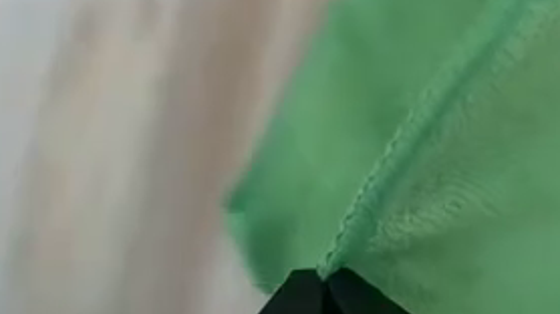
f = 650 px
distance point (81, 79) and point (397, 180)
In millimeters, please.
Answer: 126 millimeters
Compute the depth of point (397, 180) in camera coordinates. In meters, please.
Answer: 0.19 meters
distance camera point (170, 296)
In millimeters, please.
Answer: 216 millimeters
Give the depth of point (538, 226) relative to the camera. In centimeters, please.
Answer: 18 centimeters
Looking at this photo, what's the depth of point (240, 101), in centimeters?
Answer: 22 centimeters
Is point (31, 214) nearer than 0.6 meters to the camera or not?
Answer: yes
